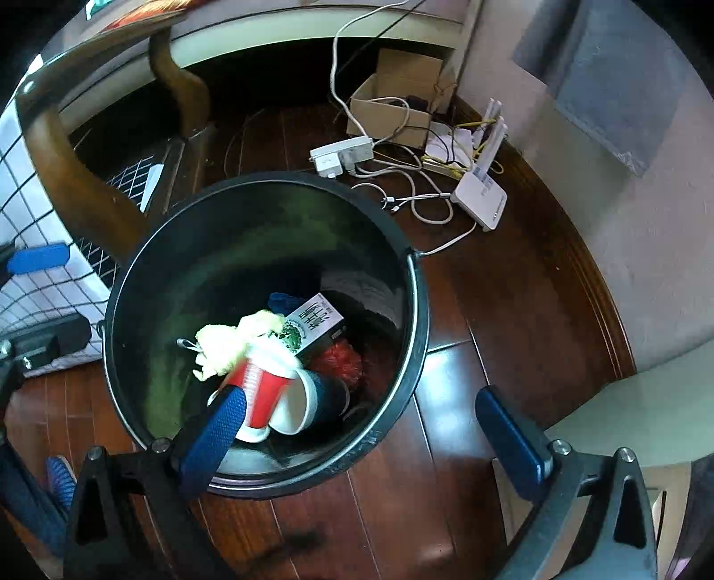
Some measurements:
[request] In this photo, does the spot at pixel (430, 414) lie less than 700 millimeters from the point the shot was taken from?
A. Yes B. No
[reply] A.
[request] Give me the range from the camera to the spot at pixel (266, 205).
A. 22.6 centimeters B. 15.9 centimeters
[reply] A.
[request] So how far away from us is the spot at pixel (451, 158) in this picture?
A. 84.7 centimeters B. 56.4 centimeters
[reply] B.
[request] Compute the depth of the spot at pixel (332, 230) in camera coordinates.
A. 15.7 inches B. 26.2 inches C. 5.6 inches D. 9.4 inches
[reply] D.
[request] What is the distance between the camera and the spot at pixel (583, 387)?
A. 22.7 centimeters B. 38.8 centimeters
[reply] B.
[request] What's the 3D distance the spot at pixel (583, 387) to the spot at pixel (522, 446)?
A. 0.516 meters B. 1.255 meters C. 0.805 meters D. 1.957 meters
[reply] A.
